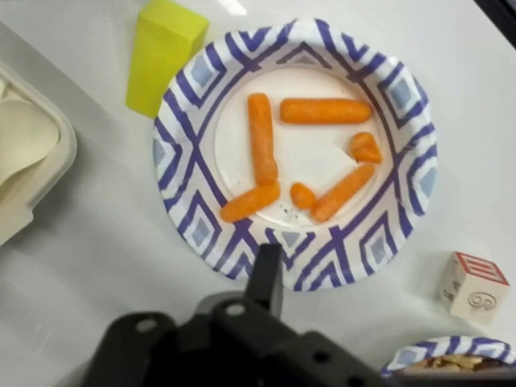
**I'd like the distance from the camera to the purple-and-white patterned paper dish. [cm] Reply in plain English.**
It's about 25.2cm away.

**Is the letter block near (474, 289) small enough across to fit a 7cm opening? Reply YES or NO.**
YES

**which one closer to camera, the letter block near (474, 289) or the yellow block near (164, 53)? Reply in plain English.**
The yellow block, I think.

